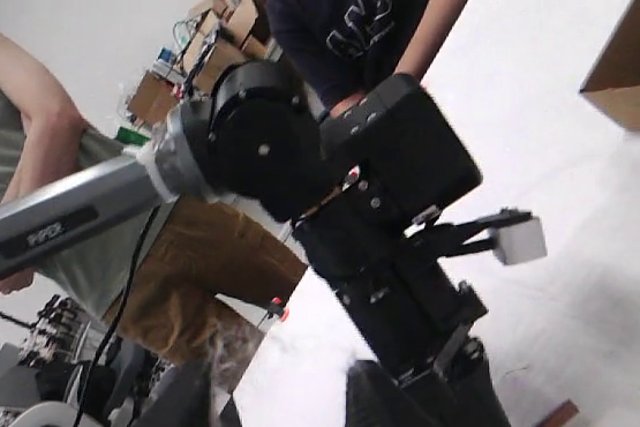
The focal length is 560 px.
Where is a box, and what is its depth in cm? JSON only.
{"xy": [151, 103], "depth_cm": 298.8}
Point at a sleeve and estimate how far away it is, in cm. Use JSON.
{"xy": [321, 68], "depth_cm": 104.4}
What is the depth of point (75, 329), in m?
2.935
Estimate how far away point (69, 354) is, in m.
2.746
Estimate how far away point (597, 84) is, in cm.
36.0
